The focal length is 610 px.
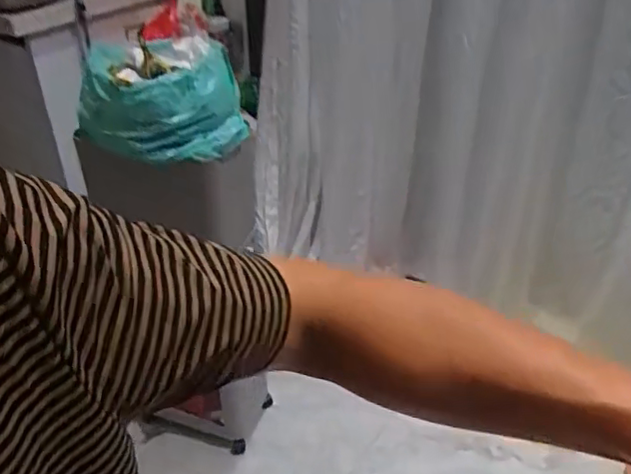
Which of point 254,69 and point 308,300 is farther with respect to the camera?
point 254,69

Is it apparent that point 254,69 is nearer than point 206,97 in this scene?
No

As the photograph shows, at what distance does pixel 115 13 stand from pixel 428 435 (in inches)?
58.14

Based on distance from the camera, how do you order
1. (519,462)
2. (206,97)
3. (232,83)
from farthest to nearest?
(519,462)
(232,83)
(206,97)

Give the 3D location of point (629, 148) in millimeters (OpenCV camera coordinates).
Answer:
(723, -203, 1392)

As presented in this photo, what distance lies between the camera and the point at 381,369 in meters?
0.367

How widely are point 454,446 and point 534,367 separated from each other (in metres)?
1.162

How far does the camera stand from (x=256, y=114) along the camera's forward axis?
5.994 ft

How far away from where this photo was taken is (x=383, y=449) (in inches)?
54.70

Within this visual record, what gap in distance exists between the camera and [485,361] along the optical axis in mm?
350

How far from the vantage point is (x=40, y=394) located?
255mm

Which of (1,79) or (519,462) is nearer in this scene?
(519,462)

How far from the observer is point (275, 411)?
148.1 cm

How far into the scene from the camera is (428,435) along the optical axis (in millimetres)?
1426

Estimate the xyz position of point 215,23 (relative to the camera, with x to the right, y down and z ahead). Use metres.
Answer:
(-0.320, -0.680, 1.929)

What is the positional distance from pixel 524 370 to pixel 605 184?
1264mm

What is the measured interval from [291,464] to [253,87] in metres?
1.044

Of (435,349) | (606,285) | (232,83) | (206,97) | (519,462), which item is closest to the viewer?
(435,349)

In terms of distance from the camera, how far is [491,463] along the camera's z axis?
1.351 metres

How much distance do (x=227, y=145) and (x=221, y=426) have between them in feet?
2.414

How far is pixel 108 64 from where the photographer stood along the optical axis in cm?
107.4

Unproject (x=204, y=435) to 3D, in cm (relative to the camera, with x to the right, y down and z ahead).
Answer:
(-26.3, 46.8, 143.0)

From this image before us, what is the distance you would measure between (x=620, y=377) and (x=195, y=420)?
1.222m
